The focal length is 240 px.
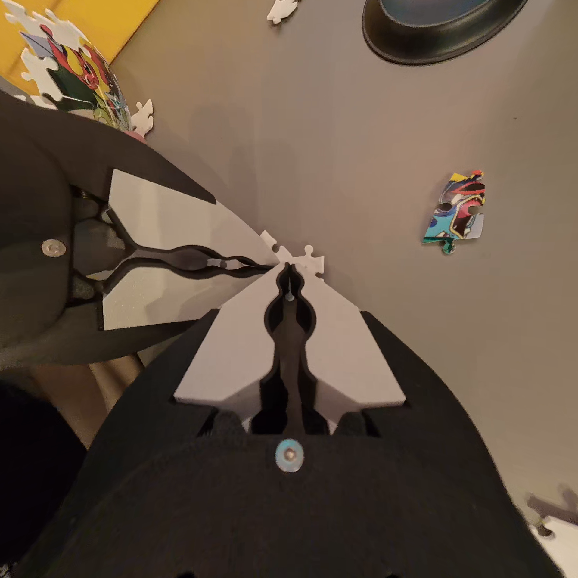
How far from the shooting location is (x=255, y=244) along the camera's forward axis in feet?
0.44

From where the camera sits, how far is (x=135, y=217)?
97mm

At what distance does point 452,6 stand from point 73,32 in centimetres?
22.6

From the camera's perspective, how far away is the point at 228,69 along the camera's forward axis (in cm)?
20.1

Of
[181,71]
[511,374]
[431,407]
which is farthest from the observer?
[181,71]

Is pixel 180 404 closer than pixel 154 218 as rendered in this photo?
Yes

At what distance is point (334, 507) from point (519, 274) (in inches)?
5.37

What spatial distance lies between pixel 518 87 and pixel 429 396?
171 millimetres

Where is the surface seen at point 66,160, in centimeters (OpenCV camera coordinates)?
(-7.5, -4.4, 8.2)

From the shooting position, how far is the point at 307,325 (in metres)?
0.10

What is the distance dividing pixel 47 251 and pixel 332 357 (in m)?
0.10

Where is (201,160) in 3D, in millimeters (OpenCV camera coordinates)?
(-72, -105, 198)

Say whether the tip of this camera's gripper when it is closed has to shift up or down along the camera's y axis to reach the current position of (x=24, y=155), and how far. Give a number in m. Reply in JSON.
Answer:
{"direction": "up", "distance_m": 0.026}

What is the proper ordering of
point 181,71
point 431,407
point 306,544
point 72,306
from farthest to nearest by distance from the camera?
1. point 181,71
2. point 72,306
3. point 431,407
4. point 306,544

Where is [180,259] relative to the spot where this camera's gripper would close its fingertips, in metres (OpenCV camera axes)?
(-0.084, -0.008, 0.035)

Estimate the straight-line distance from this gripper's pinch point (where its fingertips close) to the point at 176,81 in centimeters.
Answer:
21.2

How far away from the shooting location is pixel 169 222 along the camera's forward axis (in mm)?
105

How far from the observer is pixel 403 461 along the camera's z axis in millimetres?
49

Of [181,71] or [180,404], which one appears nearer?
[180,404]

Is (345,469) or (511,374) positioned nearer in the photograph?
(345,469)

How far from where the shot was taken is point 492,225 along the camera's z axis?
0.12 meters

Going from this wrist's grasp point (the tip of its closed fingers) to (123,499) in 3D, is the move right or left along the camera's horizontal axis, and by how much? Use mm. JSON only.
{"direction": "left", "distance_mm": 30}

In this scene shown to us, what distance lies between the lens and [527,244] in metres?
0.12

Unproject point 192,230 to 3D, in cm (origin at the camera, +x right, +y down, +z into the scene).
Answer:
(-4.4, -2.7, 11.1)

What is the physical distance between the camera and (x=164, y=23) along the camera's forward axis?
0.24 meters

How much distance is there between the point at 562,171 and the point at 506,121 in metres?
0.04

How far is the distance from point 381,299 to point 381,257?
0.96 inches
